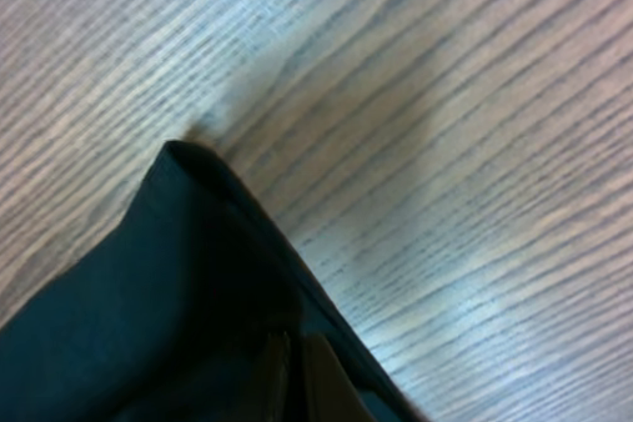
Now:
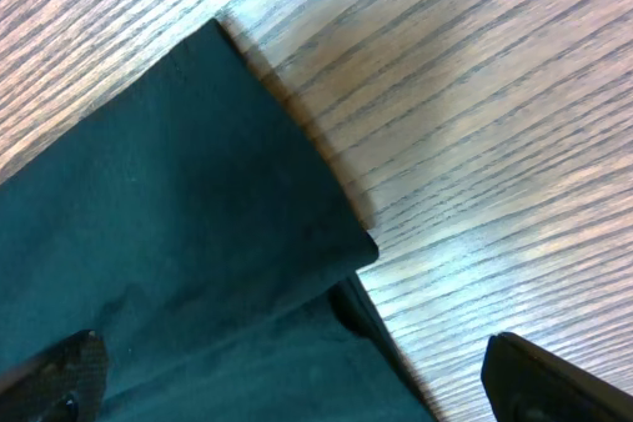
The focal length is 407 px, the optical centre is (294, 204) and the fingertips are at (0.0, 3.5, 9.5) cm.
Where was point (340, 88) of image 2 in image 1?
[323, 165]
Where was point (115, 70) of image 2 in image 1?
[119, 171]
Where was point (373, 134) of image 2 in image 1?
[359, 201]
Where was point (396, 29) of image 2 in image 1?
[365, 110]
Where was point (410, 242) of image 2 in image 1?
[406, 296]
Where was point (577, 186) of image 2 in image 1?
[552, 226]
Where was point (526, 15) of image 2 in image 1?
[477, 86]
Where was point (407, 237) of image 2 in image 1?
[403, 292]
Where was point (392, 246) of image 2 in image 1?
[390, 302]
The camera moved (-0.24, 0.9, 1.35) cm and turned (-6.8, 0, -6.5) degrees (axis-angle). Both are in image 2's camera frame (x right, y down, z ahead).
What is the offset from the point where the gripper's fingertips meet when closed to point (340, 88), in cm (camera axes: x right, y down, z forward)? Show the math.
Same point in image 1: (323, 165)
Lens distortion: small
Corrected for the turn = (323, 165) rotated by (6.8, 0, 6.5) degrees = (331, 119)
Shift in y = 119 - 88 = 31 px
Pixels from centre = 119 - 204 = -85 px
Depth = (focal length × move down - pixels from centre × move ahead) / shift = (407 × 0.9 - (-85) × 1.35) / 31 = (366.3 - (-114.75)) / 31 = 481.05 / 31 = 15.5 cm
Right of the camera = (x - centre x) × depth / focal length = (340 - 294) × 15.5 / 407 = 1.8 cm
Down from the camera = (y - centre y) × depth / focal length = (88 - 204) × 15.5 / 407 = -4.4 cm
From the fingertips = (right, down, depth) - fingertips = (1.8, -4.4, 15.5) - (0.0, 3.5, 9.5) = (1.8, -7.9, 6.0) cm
Would closing now pinch that exact spot? no
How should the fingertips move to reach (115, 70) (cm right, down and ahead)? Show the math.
Same point in image 1: (119, 171)
Lens distortion: small
Corrected for the turn = (119, 171) rotated by (6.8, 0, 6.5) degrees = (123, 102)
Shift in y = 102 - 70 = 32 px
Pixels from centre = 102 - 204 = -102 px
Depth = (focal length × move down - pixels from centre × move ahead) / shift = (407 × 0.9 - (-102) × 1.35) / 32 = (366.3 - (-137.7)) / 32 = 504 / 32 = 15.8 cm
Right of the camera = (x - centre x) × depth / focal length = (115 - 294) × 15.8 / 407 = -6.9 cm
Down from the camera = (y - centre y) × depth / focal length = (70 - 204) × 15.8 / 407 = -5.2 cm
From the fingertips = (right, down, depth) - fingertips = (-6.9, -5.2, 15.8) - (0.0, 3.5, 9.5) = (-6.9, -8.7, 6.3) cm
Would closing now pinch that exact spot? no
